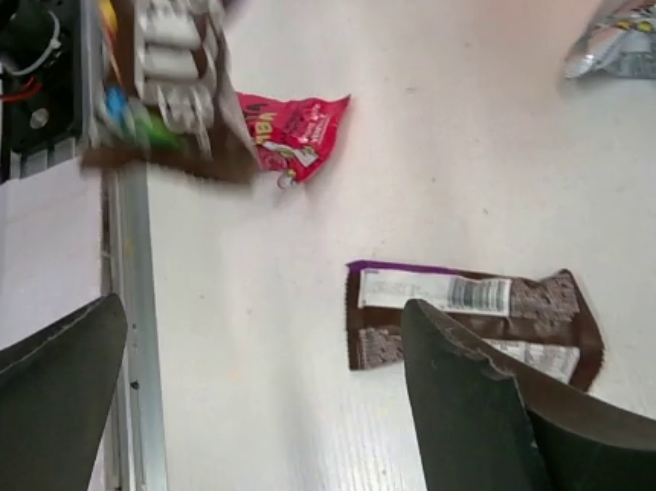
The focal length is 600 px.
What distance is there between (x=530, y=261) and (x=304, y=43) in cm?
22.7

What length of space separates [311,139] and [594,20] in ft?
0.598

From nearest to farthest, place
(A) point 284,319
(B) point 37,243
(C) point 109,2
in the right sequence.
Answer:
1. (C) point 109,2
2. (A) point 284,319
3. (B) point 37,243

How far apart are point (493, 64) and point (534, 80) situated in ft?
0.090

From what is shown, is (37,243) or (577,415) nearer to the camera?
(577,415)

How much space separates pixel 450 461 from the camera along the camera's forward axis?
10.8 cm

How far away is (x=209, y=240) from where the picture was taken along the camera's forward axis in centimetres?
40.6

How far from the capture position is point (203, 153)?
18.1 cm

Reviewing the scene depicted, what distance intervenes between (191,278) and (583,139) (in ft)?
0.840

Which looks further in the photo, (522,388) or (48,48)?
(48,48)

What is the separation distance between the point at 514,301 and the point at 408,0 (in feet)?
0.759

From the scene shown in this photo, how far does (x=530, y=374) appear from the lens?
0.323ft

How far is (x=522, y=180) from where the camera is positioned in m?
0.348

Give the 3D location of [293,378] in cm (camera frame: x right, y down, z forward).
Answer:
(-2.1, 7.9, 35.3)

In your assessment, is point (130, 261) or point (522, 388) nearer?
point (522, 388)

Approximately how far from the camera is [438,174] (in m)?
0.366

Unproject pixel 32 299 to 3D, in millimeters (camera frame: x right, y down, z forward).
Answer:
(-226, 41, 441)

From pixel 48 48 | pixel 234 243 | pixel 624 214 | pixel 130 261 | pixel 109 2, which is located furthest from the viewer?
pixel 48 48

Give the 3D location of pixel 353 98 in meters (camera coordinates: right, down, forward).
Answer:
(0.016, -0.099, 0.405)

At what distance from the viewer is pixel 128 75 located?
0.172m

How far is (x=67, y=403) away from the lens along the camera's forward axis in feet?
0.354

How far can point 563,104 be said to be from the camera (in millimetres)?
355

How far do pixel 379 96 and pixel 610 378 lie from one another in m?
0.218
